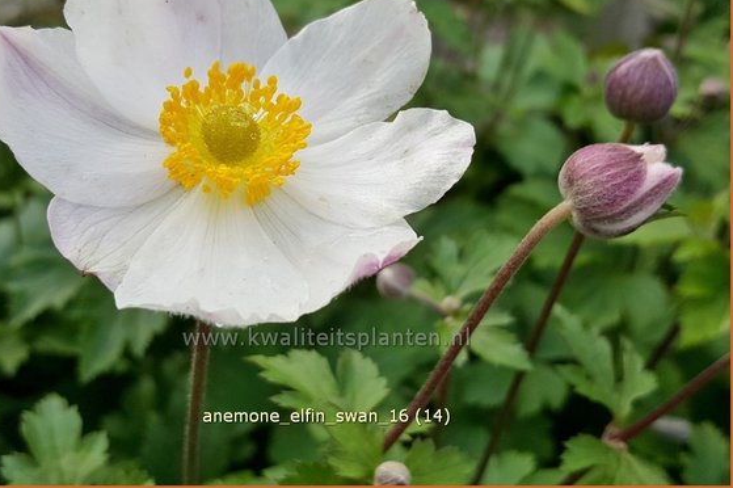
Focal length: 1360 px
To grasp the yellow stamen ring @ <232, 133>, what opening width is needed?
Approx. 1.7 cm
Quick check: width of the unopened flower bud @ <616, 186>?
Approx. 1.0 cm
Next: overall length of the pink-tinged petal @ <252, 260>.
Approx. 3.3 cm
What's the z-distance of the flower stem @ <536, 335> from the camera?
Approx. 18.2 cm
